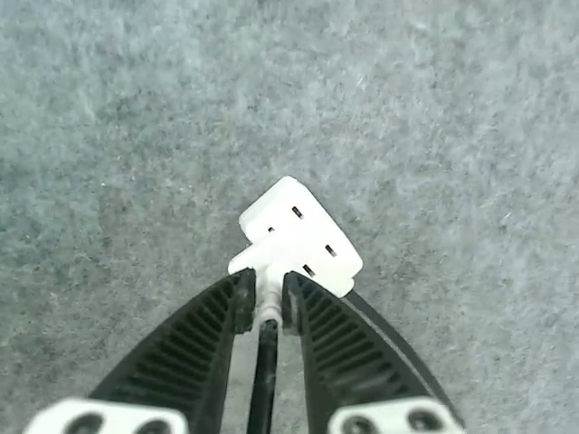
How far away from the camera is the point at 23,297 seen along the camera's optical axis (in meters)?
0.171

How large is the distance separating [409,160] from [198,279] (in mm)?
106

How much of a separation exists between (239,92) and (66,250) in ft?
0.312

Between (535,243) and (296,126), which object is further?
(535,243)

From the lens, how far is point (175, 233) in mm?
172

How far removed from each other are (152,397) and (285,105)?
115mm

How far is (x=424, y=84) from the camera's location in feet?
0.542

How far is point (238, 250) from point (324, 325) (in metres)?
0.081

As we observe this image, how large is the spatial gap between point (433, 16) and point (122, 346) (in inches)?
7.56

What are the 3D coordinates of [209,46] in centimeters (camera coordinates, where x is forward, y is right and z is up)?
(14.9, -3.3, 6.2)

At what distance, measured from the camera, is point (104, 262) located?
172mm

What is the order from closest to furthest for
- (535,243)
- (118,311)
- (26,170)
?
1. (26,170)
2. (118,311)
3. (535,243)

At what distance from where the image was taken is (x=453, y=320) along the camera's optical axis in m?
0.210

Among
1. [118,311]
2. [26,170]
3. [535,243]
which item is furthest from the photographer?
[535,243]

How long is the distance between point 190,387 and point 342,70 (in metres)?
0.125

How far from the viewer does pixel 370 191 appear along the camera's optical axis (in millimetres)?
178

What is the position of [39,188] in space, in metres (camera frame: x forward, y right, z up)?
(0.158, -0.100, 0.011)

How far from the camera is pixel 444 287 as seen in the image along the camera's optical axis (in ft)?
0.663

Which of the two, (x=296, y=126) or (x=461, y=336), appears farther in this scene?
(x=461, y=336)

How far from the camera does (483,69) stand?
6.57 inches

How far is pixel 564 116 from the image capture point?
0.179m

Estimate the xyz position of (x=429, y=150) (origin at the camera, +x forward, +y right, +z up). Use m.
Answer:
(0.176, 0.056, 0.029)

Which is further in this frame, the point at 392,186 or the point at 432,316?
the point at 432,316
